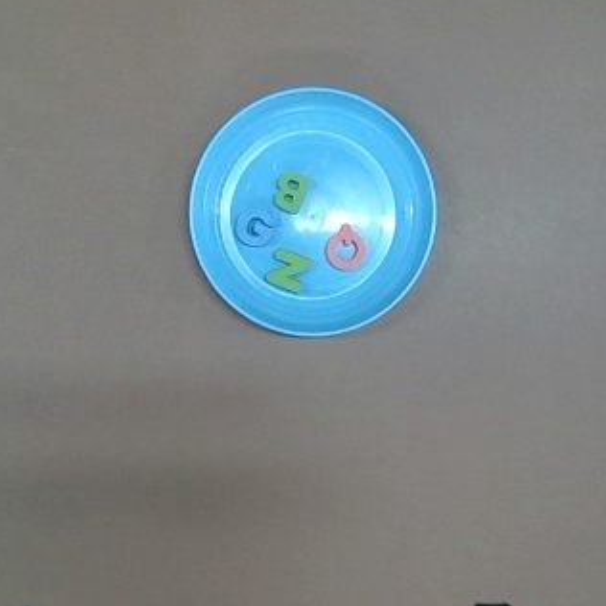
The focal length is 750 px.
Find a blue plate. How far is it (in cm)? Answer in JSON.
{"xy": [313, 190], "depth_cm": 61.0}
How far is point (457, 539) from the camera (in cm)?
63.7
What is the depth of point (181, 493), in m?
0.637
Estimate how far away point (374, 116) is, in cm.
59.5
